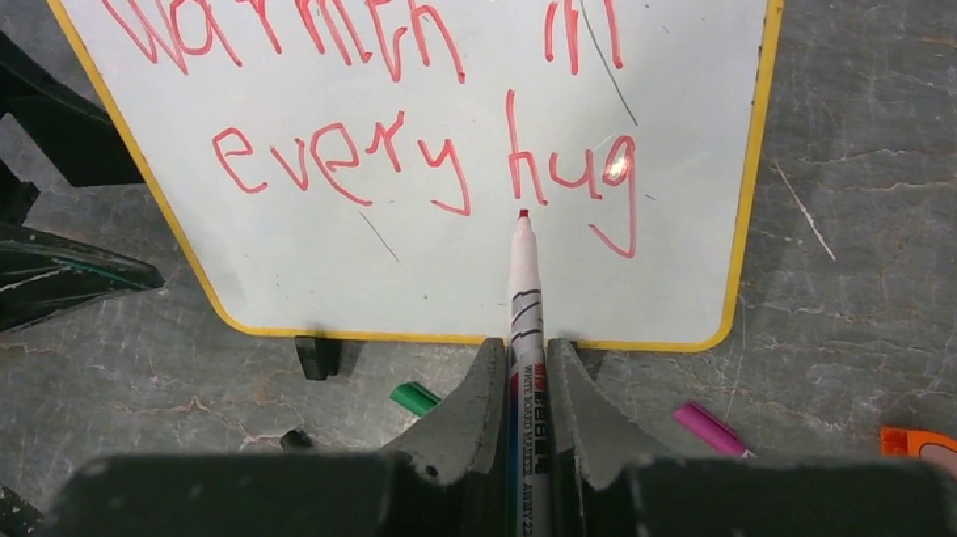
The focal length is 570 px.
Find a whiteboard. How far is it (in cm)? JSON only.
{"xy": [355, 109], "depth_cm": 24.9}
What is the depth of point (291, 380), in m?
0.360
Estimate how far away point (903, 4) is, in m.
0.348
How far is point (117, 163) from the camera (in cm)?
33.4
